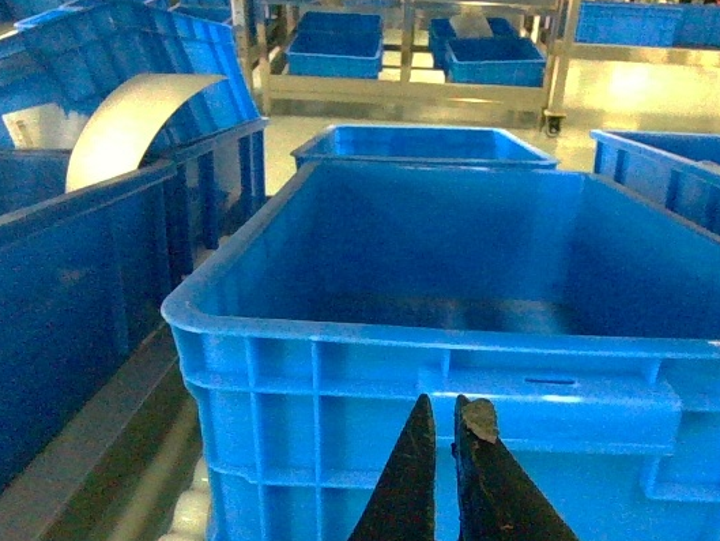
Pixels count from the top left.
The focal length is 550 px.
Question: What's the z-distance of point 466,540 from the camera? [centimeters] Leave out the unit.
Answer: 7.8

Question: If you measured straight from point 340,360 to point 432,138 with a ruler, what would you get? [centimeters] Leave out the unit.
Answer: 85.1

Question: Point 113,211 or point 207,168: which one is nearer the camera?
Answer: point 113,211

